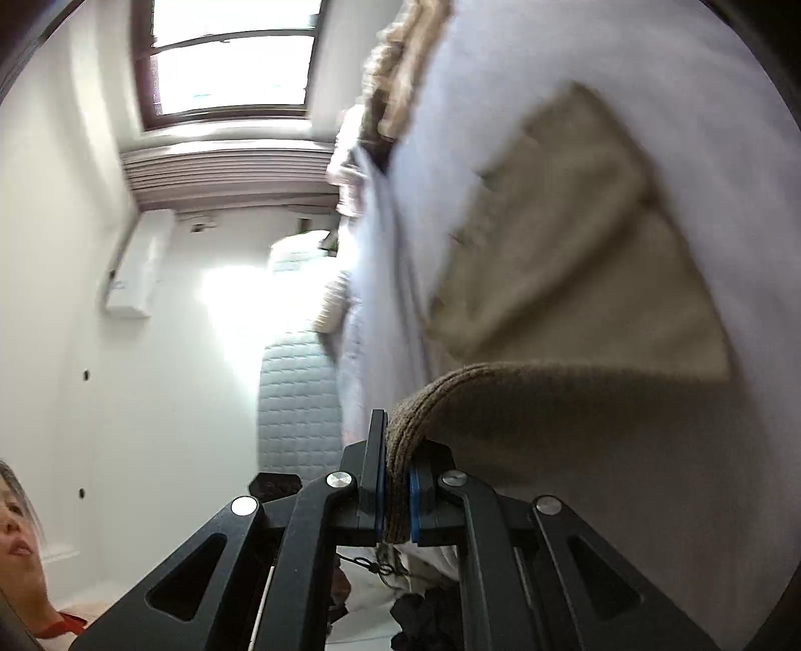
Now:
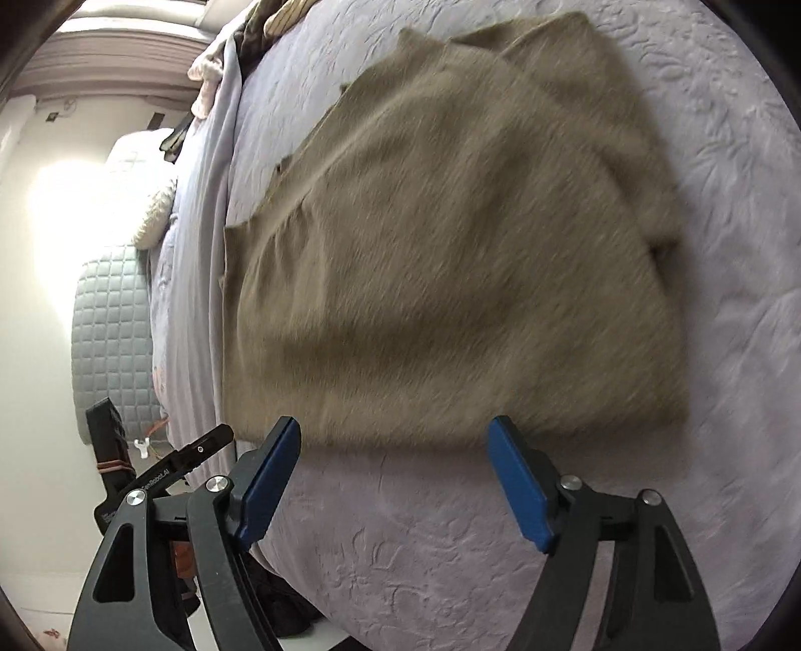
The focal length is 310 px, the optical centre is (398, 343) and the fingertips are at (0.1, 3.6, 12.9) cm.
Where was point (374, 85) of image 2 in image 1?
[506, 166]
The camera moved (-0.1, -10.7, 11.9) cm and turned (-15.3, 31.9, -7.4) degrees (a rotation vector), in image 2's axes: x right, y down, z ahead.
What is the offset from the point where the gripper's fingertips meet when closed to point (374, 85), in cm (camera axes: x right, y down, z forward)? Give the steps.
Match in image 1: (506, 166)
Lens distortion: too large to triangulate
Estimated depth ≈ 17.2 cm
Right of the camera ≈ -1.8 cm
Down from the camera ≈ -19.4 cm
Offset = (right, down, depth) − fingertips = (-1.8, -19.4, 17.2) − (0.1, 3.6, 12.9) = (-1.9, -23.0, 4.3) cm
If I closed now, would that point be between the fingertips? no
